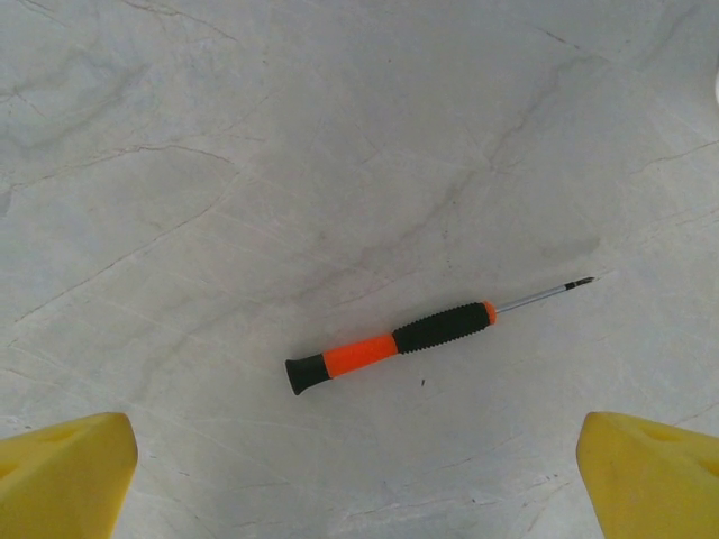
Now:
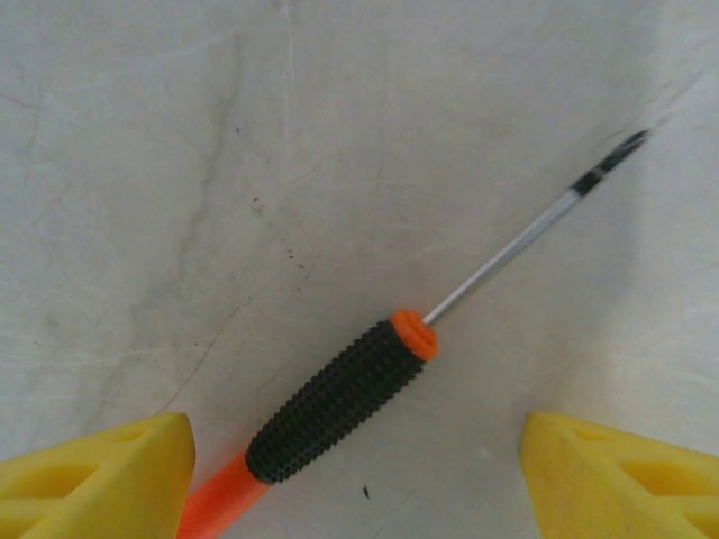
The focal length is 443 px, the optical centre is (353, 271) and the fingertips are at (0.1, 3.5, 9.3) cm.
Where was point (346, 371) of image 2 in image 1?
[455, 314]
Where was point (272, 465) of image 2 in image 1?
[402, 343]
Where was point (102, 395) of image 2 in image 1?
[324, 281]
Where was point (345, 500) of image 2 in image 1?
[411, 382]
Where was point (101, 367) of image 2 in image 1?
[332, 267]
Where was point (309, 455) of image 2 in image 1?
[419, 346]
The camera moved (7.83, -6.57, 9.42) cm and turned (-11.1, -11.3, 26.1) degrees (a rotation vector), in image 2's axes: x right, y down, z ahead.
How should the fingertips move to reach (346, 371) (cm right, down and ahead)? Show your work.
In image 1: (455, 314)
Lens distortion: small
Without the rotation = (455, 314) rotated by (11.1, 11.3, -26.1) degrees = (541, 156)
Parallax in y = 156 - 371 = -215 px
Pixels from centre = 156 - 271 = -115 px
Depth = (focal length · move down - pixels from centre · move ahead) / parallax = (443 · (-6.57) - (-115) · 9.42) / (-215) = (-2910.51 - (-1083.3)) / (-215) = -1827.21 / (-215) = 8.5 cm
Right of the camera = (x - centre x) · depth / focal length = (346 - 353) · 8.5 / 443 = -0.1 cm
Down from the camera = (y - centre y) · depth / focal length = (371 - 271) · 8.5 / 443 = 1.9 cm
Offset = (right, down, depth) - fingertips = (-0.1, 1.9, 8.5) - (0.1, 3.5, 9.3) = (-0.2, -1.6, -0.8) cm
Between the fingers? maybe
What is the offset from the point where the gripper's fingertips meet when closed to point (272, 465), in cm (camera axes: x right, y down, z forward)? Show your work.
In image 1: (402, 343)
Lens distortion: small
Without the rotation = (402, 343) rotated by (11.1, 11.3, -26.1) degrees = (499, 210)
Parallax in y = 210 - 465 = -255 px
Pixels from centre = 210 - 271 = -61 px
Depth = (focal length · move down - pixels from centre · move ahead) / parallax = (443 · (-6.57) - (-61) · 9.42) / (-255) = (-2910.51 - (-574.62)) / (-255) = -2335.89 / (-255) = 9.2 cm
Right of the camera = (x - centre x) · depth / focal length = (272 - 353) · 9.2 / 443 = -1.7 cm
Down from the camera = (y - centre y) · depth / focal length = (465 - 271) · 9.2 / 443 = 4.0 cm
Offset = (right, down, depth) - fingertips = (-1.7, 4.0, 9.2) - (0.1, 3.5, 9.3) = (-1.8, 0.5, -0.1) cm
Between the fingers? yes
